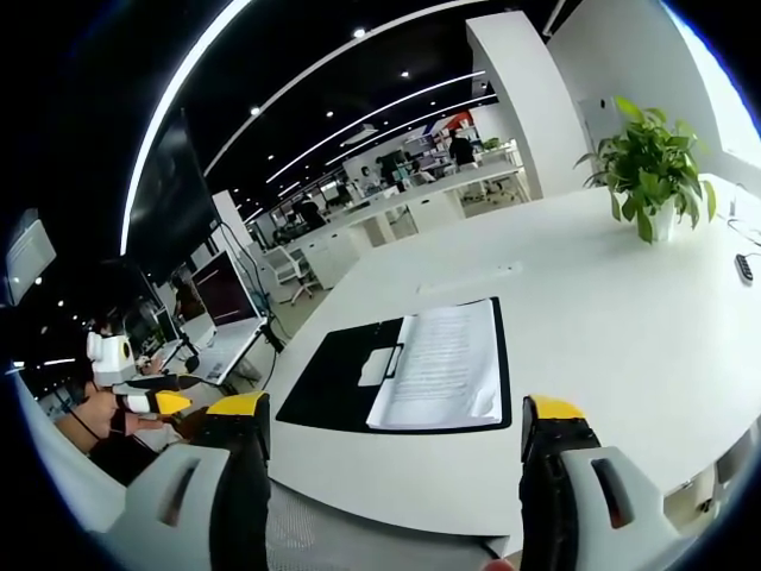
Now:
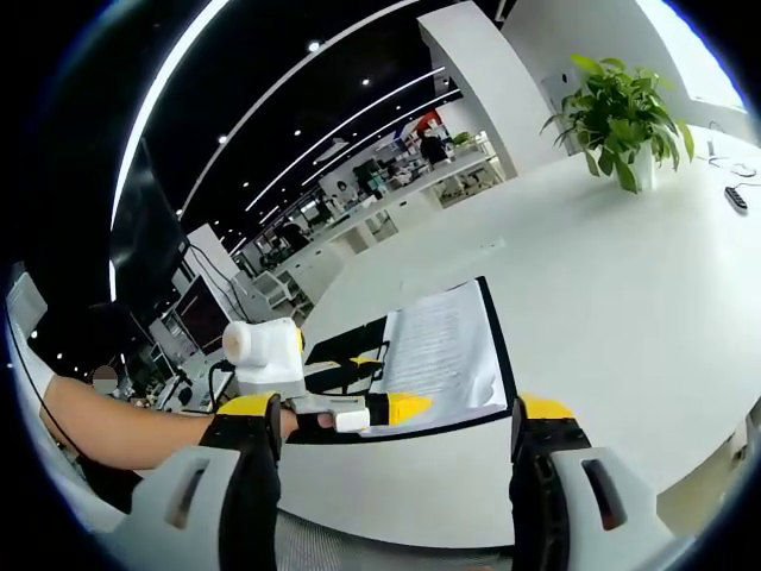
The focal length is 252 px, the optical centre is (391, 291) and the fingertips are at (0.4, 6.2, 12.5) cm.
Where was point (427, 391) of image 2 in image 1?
[435, 396]
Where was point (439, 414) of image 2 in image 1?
[444, 418]
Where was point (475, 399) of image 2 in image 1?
[476, 409]
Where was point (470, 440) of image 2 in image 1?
[470, 443]
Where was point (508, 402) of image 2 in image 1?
[503, 416]
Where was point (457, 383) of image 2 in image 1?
[462, 393]
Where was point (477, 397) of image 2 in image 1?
[479, 408]
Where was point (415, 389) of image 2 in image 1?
[424, 392]
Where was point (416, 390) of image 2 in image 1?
[425, 394]
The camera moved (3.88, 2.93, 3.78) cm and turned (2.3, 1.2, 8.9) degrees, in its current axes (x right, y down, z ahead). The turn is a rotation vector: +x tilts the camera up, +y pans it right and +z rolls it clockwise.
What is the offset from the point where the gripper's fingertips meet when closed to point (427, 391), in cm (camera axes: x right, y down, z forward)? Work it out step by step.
In image 1: (435, 396)
Lens distortion: too large to triangulate
Depth by eye ≈ 32.6 cm
Right of the camera ≈ 5.0 cm
Down from the camera ≈ 14.0 cm
Offset = (right, down, depth) − fingertips = (5.0, 14.0, 32.6) − (0.4, 6.2, 12.5) = (4.6, 7.8, 20.1) cm
Between the fingers? no
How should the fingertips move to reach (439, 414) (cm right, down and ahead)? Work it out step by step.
In image 1: (444, 418)
Lens distortion: too large to triangulate
Depth by eye ≈ 28.4 cm
Right of the camera ≈ 6.0 cm
Down from the camera ≈ 15.5 cm
Offset = (right, down, depth) − fingertips = (6.0, 15.5, 28.4) − (0.4, 6.2, 12.5) = (5.6, 9.3, 15.9) cm
Between the fingers? no
